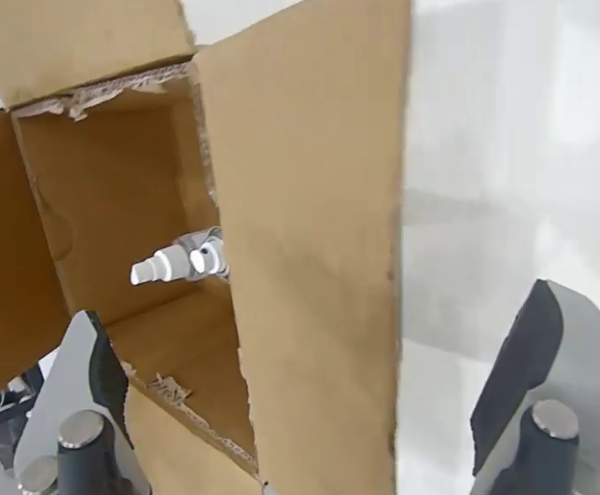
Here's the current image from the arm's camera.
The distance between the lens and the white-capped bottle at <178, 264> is 0.320 m.
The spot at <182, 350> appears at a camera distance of 0.393 m.
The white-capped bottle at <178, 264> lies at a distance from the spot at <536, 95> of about 0.262 m.
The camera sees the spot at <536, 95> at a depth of 0.231 m.
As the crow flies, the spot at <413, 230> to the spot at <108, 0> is 0.233 m.
